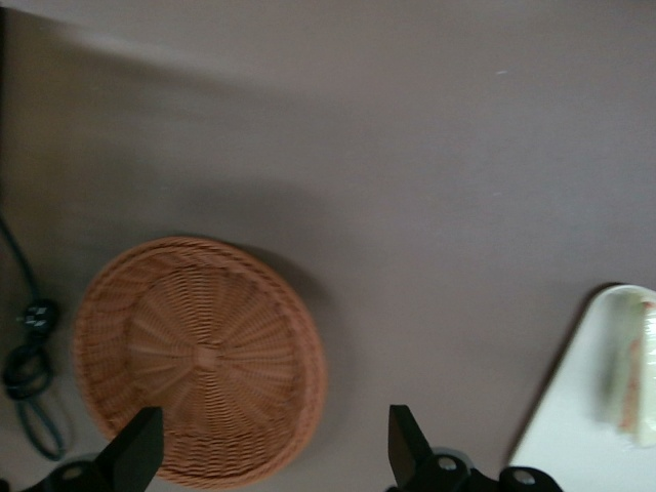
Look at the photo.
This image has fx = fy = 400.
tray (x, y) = (574, 410)
